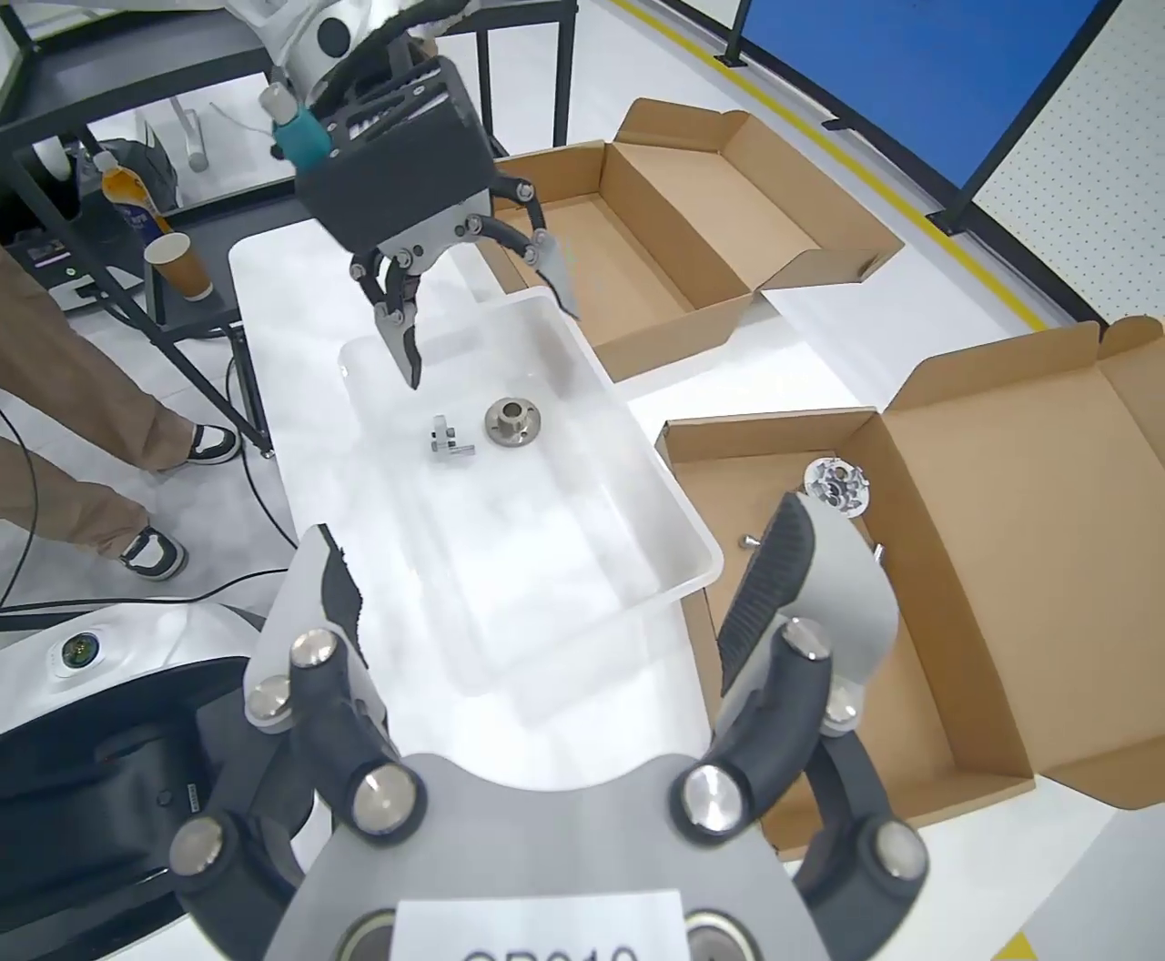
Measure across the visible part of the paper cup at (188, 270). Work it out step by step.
Real span ≈ 11.8 cm
Opposite edges: (157, 239), (211, 292)
Apparent span = √((211 - 157)² + (292 - 239)²) = 76 px
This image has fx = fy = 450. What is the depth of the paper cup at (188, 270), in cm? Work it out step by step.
Depth = focal length · real span / apparent span = 450 · 11.8 / 76 = 69.9 cm
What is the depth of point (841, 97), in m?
1.45
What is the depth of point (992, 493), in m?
0.35
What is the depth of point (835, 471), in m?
0.38
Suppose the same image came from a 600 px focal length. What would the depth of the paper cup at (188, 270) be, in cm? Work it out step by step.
Depth = focal length · real span / apparent span = 600 · 11.8 / 76 = 93.2 cm
